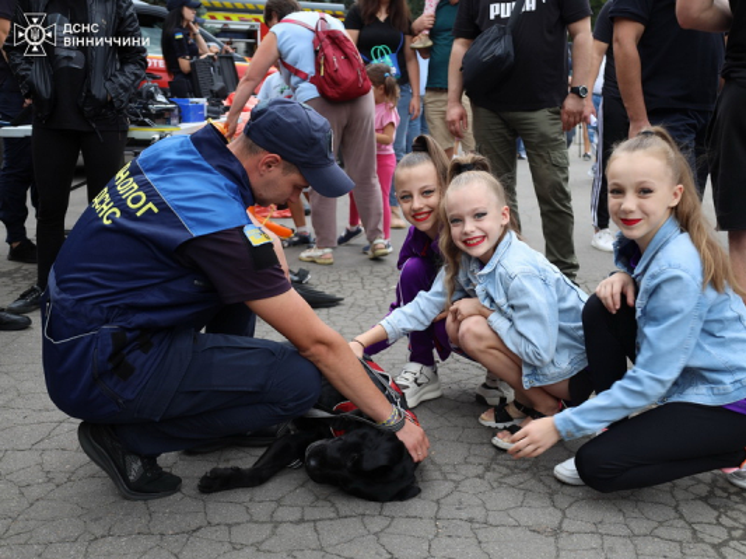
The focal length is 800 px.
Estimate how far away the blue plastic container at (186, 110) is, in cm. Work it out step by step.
Edges: (169, 99), (206, 99)
Real size ~ 27.9 cm
Size in pixels = 206 - 169 = 37 px
Depth = focal length * real size / size in pixels = 800 * 27.9 / 37 = 603.2 cm
